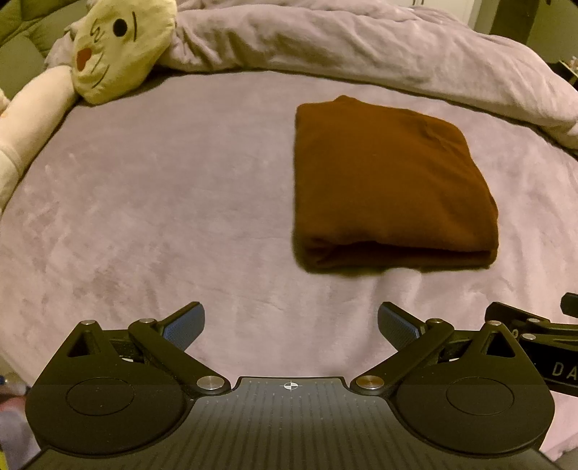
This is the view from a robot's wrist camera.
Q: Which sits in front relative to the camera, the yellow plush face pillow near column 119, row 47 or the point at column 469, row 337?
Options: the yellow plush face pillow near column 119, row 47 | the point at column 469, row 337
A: the point at column 469, row 337
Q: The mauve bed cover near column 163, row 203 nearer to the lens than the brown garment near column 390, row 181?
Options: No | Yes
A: No
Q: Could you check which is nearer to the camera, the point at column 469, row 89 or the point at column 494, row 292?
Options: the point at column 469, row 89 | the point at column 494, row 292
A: the point at column 494, row 292
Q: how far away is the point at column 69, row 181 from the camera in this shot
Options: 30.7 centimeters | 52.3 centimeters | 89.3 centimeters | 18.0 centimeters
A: 30.7 centimeters
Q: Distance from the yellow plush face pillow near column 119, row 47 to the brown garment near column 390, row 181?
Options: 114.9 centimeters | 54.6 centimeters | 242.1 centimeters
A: 54.6 centimeters
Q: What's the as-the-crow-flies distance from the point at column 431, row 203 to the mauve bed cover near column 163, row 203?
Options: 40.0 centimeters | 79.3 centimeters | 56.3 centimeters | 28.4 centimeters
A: 28.4 centimeters
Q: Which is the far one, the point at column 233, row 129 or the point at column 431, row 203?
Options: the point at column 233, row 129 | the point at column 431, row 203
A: the point at column 233, row 129
